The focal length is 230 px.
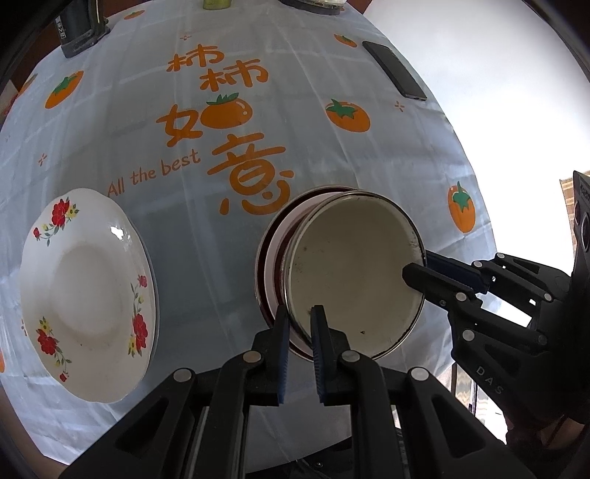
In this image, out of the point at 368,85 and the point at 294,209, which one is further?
the point at 368,85

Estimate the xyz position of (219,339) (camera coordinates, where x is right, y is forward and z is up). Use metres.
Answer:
(-0.067, 0.177, -0.074)

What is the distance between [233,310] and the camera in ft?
0.603

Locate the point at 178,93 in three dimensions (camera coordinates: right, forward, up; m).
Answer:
(-0.138, 0.188, 0.187)

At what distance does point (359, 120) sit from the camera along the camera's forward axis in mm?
247

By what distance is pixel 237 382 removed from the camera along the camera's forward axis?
0.213 feet

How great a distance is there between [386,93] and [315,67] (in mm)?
121

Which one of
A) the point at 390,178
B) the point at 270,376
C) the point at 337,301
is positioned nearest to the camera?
the point at 270,376

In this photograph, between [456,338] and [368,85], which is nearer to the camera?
[456,338]

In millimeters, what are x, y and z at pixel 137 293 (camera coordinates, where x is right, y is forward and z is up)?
(-115, 132, -28)

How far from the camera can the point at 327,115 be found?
9.19 inches

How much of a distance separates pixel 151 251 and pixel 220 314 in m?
0.083

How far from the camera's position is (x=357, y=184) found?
9.11 inches

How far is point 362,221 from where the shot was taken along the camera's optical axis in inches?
6.12

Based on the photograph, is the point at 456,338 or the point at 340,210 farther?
the point at 340,210

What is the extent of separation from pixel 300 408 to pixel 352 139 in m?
0.300

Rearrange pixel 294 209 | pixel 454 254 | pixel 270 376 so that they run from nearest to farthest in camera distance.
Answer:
pixel 270 376
pixel 294 209
pixel 454 254

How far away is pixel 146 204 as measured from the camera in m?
0.171

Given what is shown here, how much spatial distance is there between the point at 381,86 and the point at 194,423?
42.9 cm

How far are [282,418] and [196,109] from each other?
334 mm

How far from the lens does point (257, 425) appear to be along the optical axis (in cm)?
17.4

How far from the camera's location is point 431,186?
10.58 inches

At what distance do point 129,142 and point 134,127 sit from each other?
0.020m
